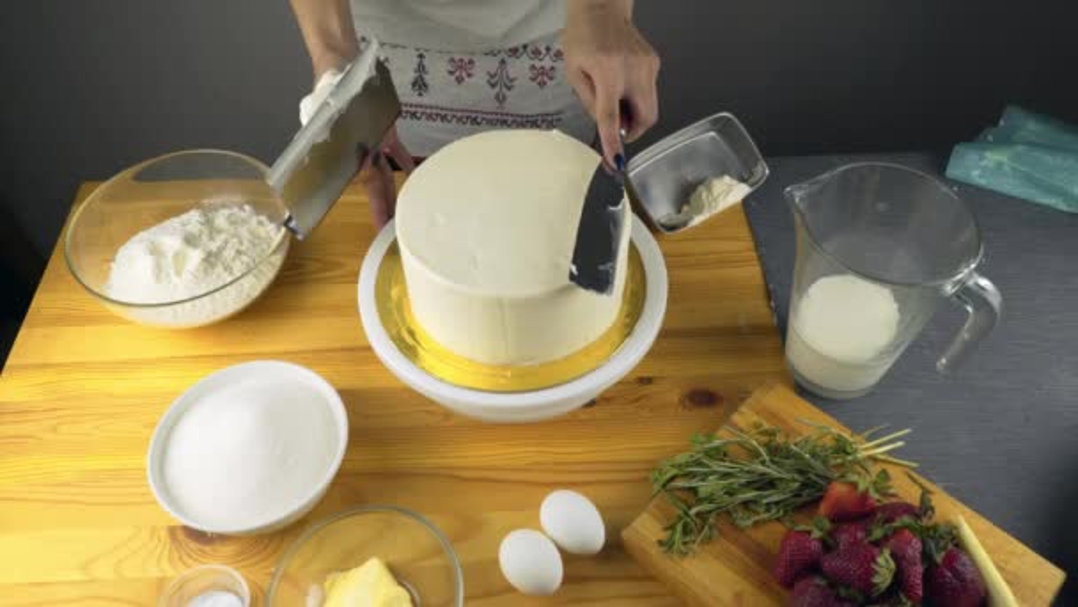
[request] Which is farther away in this picture, the white frosted cake at 502,247 or the glass bowl of flour at 179,238?
[reply] The glass bowl of flour
[request] How much distance separates the camera from the white cake plate?
[reply] 33.8 inches
[request] Out of the surface at 520,6 and the surface at 0,428, which is closer in?
[reply] The surface at 0,428
